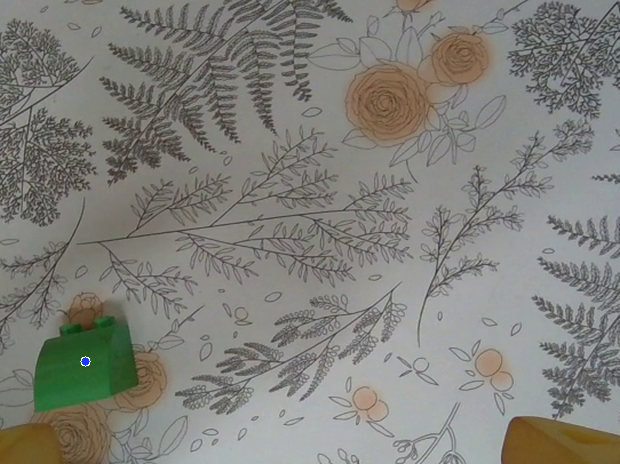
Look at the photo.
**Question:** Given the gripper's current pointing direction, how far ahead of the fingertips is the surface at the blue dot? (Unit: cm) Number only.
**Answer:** 8.0

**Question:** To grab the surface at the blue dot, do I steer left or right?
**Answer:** left

